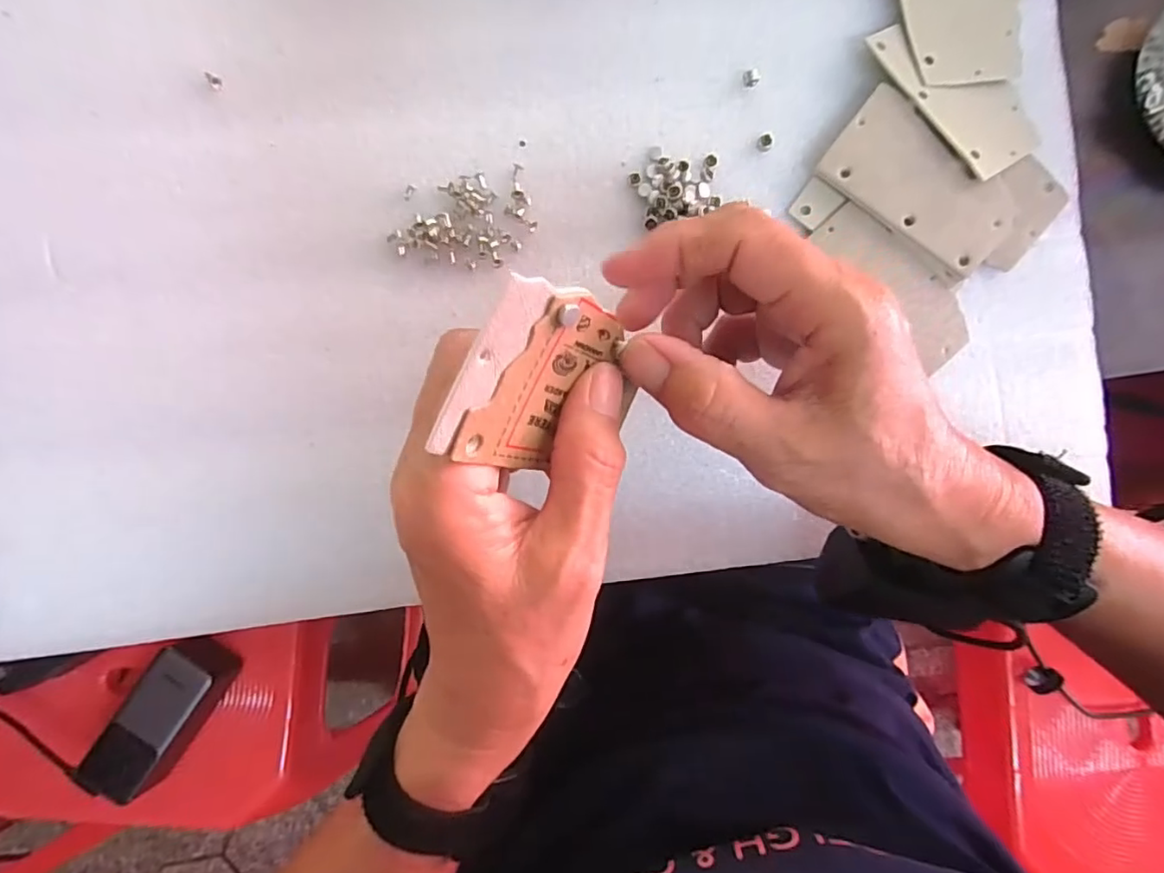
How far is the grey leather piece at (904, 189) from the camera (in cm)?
26.5
